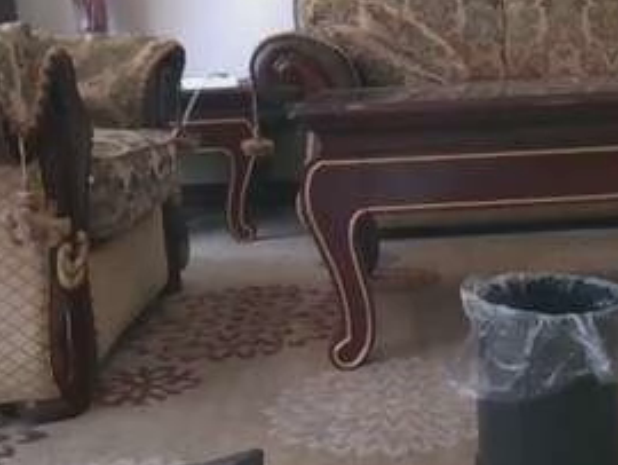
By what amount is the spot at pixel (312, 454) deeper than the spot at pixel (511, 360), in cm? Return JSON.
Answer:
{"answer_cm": 25}
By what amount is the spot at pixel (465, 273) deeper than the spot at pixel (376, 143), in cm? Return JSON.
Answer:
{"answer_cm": 75}
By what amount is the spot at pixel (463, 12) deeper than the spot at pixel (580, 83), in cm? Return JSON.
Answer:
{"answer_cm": 151}
